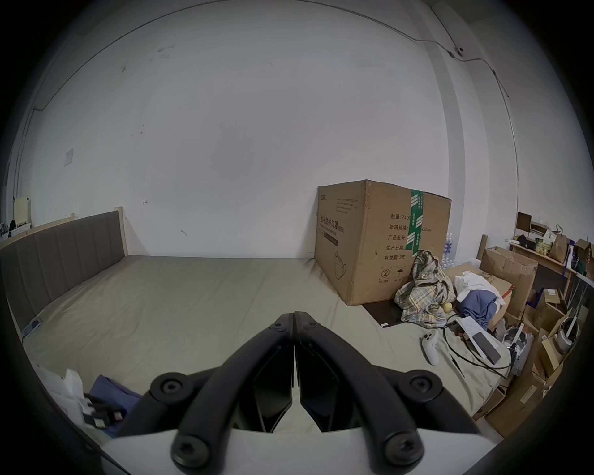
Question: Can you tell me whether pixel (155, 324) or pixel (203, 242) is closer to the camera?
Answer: pixel (155, 324)

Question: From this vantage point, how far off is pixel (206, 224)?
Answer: Roughly 107.3 cm.

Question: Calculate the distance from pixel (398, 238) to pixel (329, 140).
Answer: My estimate is 82.4 cm.

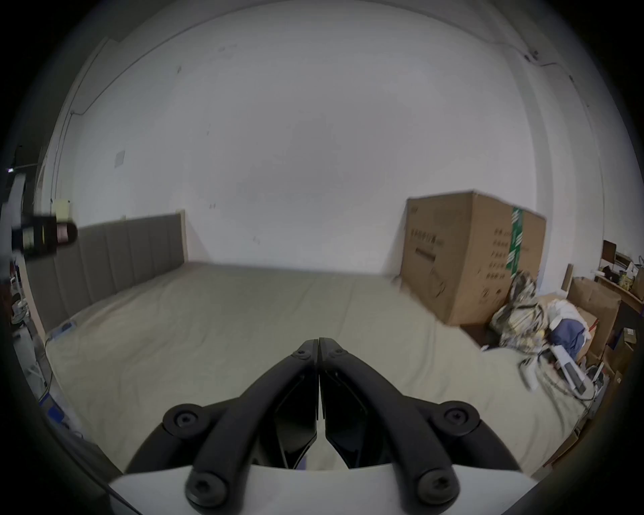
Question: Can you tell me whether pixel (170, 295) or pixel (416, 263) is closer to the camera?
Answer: pixel (170, 295)

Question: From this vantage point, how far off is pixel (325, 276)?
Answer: Roughly 107.0 cm.

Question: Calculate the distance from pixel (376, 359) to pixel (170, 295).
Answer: My estimate is 84.5 cm.

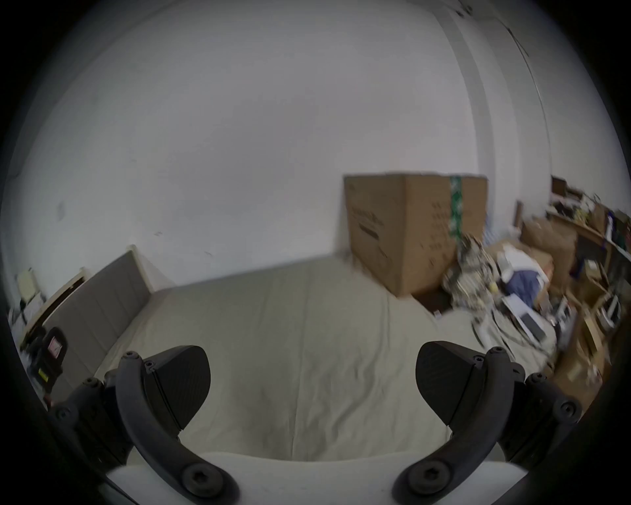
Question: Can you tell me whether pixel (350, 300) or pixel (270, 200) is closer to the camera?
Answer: pixel (350, 300)

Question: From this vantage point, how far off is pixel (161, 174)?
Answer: Roughly 81.6 cm.

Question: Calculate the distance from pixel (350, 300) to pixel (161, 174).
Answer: My estimate is 126.7 cm.

